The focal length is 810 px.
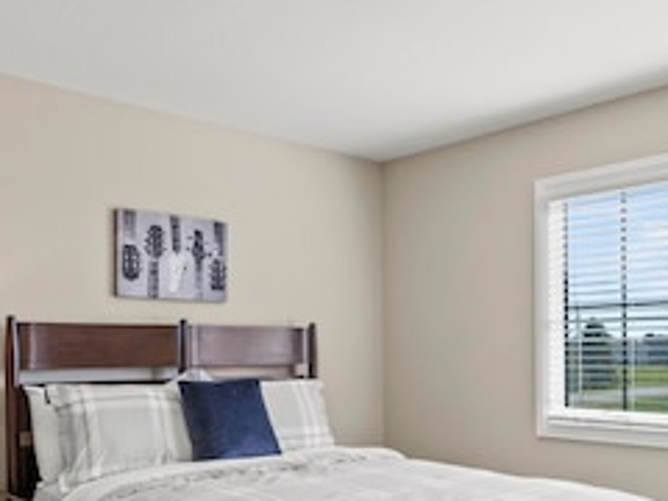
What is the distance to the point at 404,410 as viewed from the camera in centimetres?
487

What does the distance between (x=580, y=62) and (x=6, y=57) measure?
7.75ft

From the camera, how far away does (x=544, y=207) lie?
4.23 meters

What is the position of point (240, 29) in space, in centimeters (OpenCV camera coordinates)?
(-35, -81, 318)

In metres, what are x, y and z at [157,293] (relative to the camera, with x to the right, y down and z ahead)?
(-0.88, 0.23, 4.04)

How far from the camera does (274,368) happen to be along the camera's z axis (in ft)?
14.5

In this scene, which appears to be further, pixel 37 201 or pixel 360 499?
pixel 37 201

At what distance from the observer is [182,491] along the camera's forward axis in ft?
9.25

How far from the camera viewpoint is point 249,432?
3.54m

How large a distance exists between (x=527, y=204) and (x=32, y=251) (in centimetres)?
247

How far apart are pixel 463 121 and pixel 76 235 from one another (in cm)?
203

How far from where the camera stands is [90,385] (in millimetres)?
3607

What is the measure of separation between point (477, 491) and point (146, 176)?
7.51 ft

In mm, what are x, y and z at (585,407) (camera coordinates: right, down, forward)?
(1282, 808, 4021)

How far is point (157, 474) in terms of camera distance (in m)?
3.05

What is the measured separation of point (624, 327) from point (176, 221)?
2.28m

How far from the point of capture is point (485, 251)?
4.51m

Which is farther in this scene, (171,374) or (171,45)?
(171,374)

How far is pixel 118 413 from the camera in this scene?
3.38 m

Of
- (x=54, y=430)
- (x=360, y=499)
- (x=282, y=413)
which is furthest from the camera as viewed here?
(x=282, y=413)

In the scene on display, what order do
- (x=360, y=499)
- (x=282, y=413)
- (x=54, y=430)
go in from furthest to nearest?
(x=282, y=413)
(x=54, y=430)
(x=360, y=499)

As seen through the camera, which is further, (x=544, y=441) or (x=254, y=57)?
(x=544, y=441)

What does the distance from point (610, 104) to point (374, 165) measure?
5.35ft
